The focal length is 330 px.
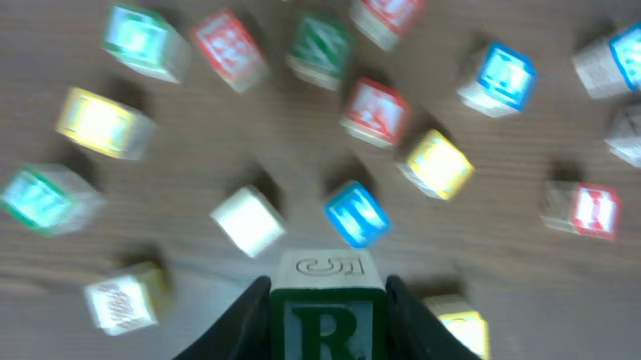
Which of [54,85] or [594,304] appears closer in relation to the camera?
[54,85]

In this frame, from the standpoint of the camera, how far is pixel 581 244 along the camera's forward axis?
0.26 meters

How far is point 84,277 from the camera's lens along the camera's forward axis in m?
0.23

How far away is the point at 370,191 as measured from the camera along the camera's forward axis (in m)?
0.24

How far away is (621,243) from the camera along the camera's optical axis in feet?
0.84

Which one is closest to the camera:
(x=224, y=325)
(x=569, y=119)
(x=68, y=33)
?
(x=224, y=325)

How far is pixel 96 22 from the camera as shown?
0.740 feet

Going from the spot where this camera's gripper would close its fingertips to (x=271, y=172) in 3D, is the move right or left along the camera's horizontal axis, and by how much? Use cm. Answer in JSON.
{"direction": "left", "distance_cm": 3.6}

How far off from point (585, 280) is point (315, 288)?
28.2cm

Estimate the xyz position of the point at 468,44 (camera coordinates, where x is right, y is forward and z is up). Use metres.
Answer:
(0.110, 0.243, 0.103)

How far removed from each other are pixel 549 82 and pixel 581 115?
37mm

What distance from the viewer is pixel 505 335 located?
254 mm

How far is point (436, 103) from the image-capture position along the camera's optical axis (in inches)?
9.57

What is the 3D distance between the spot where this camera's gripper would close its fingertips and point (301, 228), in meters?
0.14

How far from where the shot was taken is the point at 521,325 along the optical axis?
0.25 m

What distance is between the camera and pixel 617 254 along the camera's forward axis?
0.844ft

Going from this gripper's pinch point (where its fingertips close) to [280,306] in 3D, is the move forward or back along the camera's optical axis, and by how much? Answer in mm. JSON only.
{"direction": "back", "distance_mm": 18}

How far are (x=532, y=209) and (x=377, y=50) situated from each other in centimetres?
17.1

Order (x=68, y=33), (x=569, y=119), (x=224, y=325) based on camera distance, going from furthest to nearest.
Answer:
(x=569, y=119) → (x=68, y=33) → (x=224, y=325)

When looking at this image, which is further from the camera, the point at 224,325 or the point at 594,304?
the point at 594,304

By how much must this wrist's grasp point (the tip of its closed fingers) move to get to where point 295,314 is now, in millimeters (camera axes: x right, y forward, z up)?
(-5, -18, 2)

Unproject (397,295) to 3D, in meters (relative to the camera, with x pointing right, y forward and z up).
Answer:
(0.018, 0.079, -0.028)

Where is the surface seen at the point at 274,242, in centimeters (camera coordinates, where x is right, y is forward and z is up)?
(-3.5, 23.9, -4.5)

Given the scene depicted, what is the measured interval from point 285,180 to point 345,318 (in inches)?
6.58

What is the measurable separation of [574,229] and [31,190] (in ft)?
1.17

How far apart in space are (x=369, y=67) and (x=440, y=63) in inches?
2.13

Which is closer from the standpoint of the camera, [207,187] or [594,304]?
[207,187]
